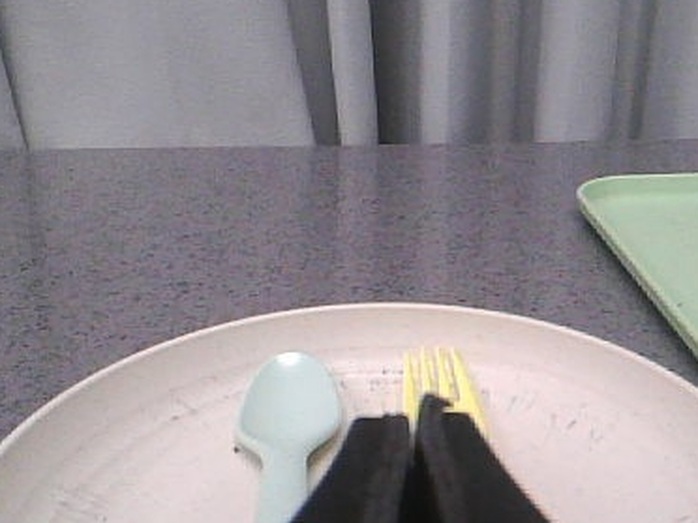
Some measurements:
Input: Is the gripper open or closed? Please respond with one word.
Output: Closed
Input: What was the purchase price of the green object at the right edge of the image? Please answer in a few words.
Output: The photo cannot show its price.
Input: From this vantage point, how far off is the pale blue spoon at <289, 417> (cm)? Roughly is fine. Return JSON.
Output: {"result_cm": 29}
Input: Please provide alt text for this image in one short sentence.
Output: A dark gripper is positioned over a pale plate holding a light blue spoon and a yellow fork.
